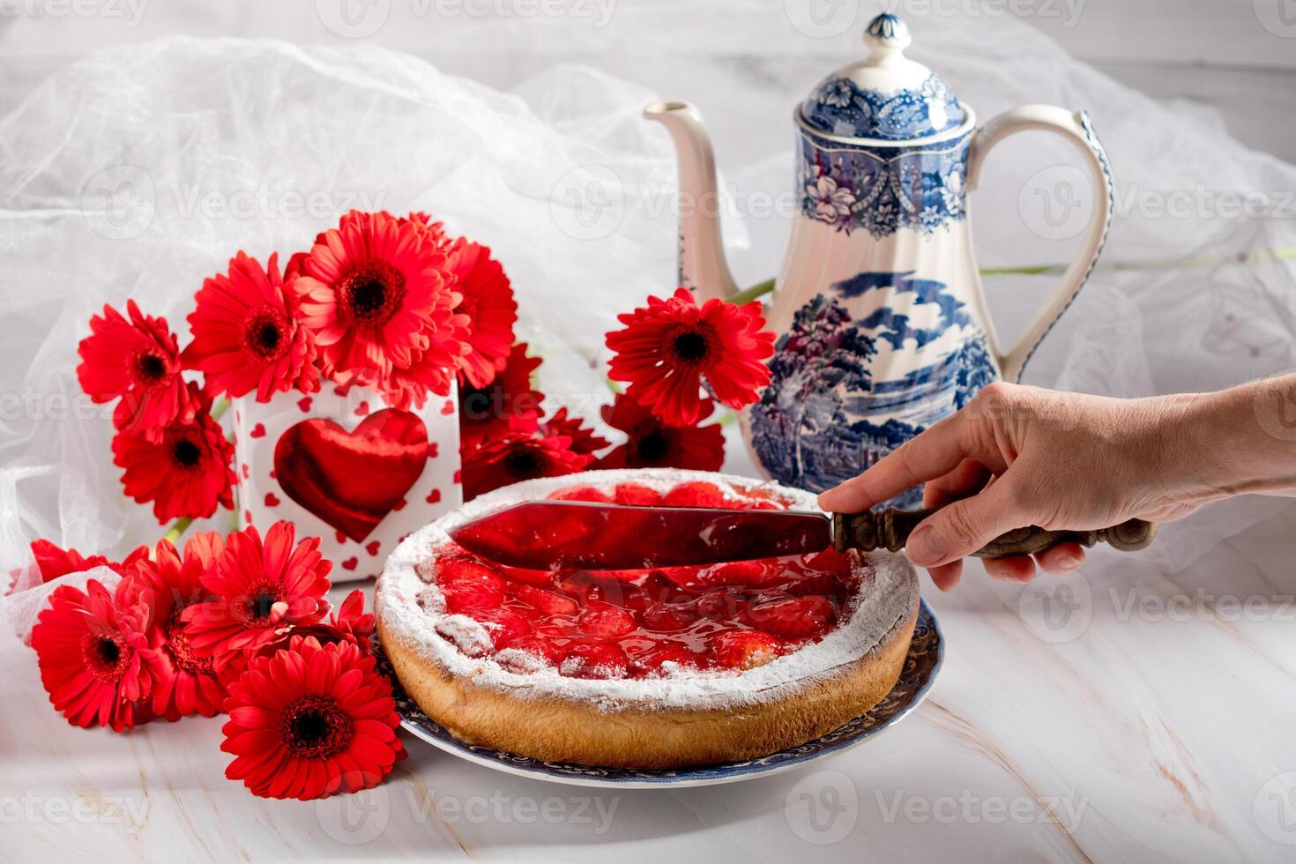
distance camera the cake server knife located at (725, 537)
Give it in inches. It's 36.2 in away.
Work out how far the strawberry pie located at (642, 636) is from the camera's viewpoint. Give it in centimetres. 87.9 cm or so.
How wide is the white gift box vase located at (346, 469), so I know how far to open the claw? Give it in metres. About 0.111 m.
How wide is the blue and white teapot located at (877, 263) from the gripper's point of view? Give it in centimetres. I'd put it at 23.9 cm.
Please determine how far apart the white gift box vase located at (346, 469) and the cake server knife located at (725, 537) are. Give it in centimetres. Around 19.7 cm.
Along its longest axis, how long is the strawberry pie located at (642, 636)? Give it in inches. 9.1 in, roughly.
